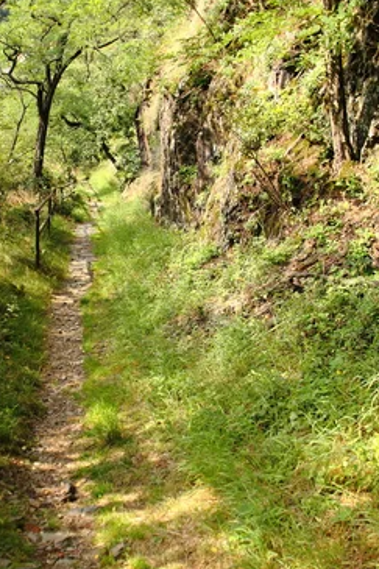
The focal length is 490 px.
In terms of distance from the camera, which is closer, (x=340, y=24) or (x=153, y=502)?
(x=153, y=502)

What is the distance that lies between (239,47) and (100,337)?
27.6 ft

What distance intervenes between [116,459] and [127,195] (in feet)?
67.4

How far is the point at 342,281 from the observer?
674 cm

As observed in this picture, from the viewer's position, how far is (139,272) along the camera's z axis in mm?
13429

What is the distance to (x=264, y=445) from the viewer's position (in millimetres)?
5163

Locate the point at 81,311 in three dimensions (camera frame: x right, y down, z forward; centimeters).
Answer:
(-274, 69, 1235)

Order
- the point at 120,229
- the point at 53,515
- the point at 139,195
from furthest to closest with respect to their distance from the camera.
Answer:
1. the point at 139,195
2. the point at 120,229
3. the point at 53,515

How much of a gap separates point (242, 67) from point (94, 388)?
8572 millimetres

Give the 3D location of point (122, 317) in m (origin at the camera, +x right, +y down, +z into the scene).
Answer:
(-1.51, 0.75, 10.94)

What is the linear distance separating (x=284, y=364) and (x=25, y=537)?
3585 millimetres

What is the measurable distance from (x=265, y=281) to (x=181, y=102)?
382 inches

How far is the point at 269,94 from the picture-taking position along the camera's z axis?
35.0 ft

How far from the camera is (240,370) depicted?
6.63 m

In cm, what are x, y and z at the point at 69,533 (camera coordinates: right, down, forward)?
(-125, 261, 485)

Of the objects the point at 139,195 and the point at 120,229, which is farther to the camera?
the point at 139,195

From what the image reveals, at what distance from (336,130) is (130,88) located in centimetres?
2151

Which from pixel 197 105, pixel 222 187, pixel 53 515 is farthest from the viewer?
pixel 197 105

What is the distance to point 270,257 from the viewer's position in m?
8.30

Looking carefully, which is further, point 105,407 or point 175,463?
point 105,407

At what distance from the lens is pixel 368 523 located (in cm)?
393

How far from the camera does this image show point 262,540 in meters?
4.14

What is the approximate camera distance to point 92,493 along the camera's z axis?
551 centimetres
